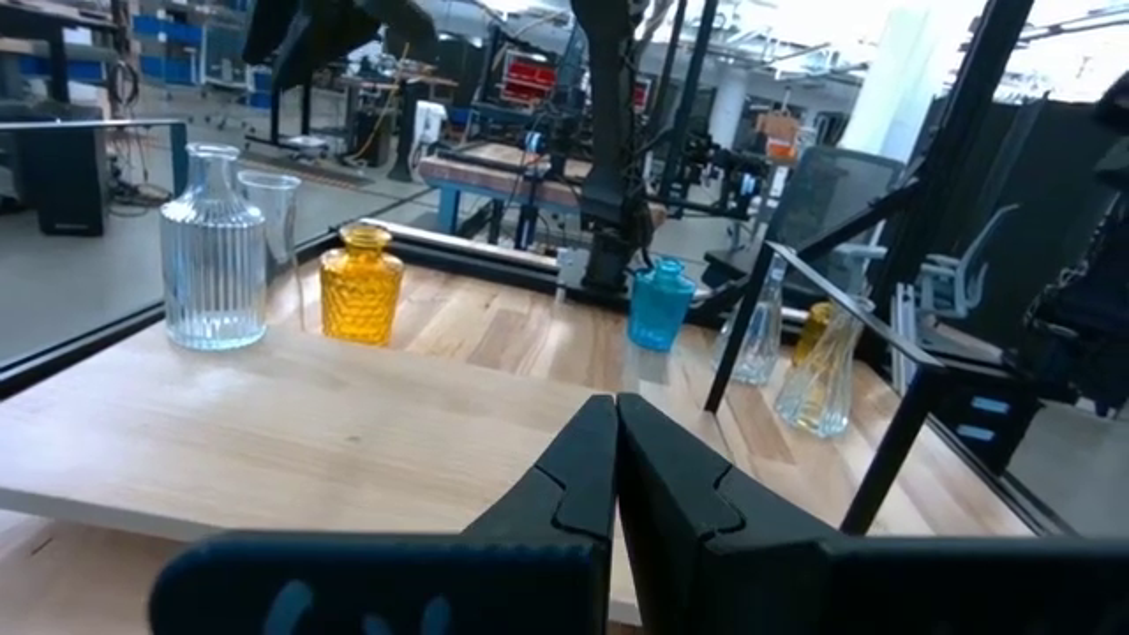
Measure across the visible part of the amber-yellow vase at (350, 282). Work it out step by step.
Actual size: about 6.8 cm
Edge pixels: (321, 282), (401, 282)
Apparent size = 401 - 321 = 80 px
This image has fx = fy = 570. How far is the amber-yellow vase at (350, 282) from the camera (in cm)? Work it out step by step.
Depth = focal length * actual size / apparent size = 570 * 6.8 / 80 = 48.5 cm
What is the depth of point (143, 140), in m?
3.458
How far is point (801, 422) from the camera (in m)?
0.545
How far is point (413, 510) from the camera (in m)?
0.278
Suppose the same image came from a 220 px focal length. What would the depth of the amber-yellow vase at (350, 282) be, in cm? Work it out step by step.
Depth = focal length * actual size / apparent size = 220 * 6.8 / 80 = 18.7 cm
